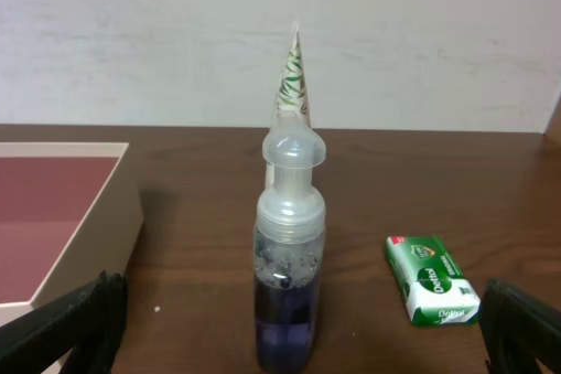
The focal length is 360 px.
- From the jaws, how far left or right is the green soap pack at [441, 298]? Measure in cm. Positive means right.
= 10.9
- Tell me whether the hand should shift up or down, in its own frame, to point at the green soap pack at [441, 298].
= down
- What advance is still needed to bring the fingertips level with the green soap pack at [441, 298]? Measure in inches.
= 5.7
